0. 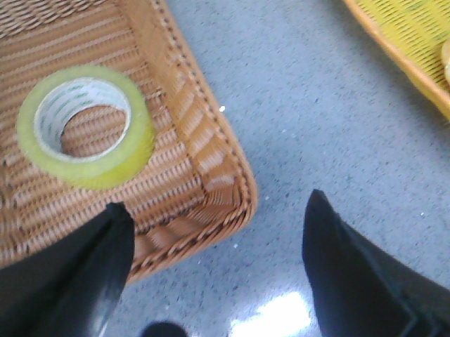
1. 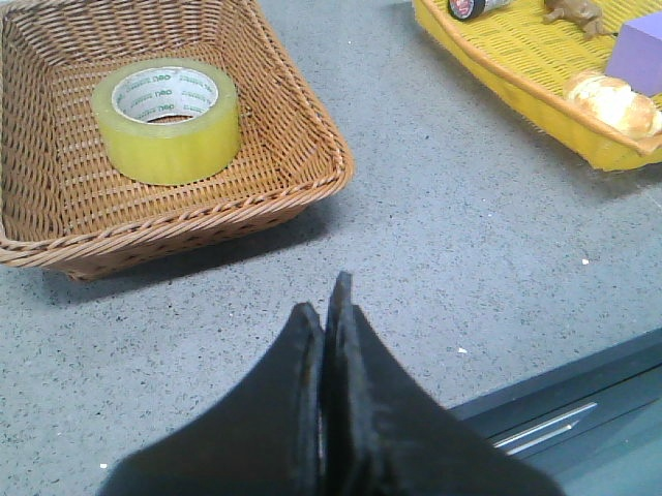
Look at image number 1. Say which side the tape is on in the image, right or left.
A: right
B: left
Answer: B
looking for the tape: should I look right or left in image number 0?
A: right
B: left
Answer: B
